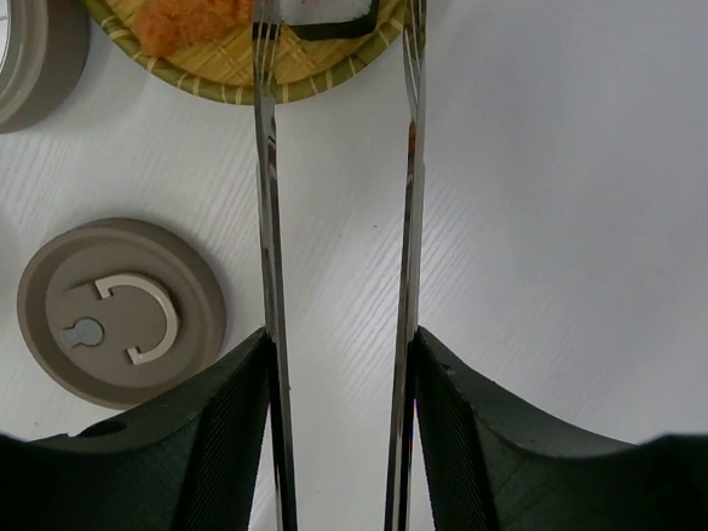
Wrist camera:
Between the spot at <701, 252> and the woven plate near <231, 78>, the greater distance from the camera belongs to the spot at <701, 252>.
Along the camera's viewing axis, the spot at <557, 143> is 26 cm out.
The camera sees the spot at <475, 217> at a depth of 27 cm.
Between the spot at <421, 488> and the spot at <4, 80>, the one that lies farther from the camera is the spot at <421, 488>.
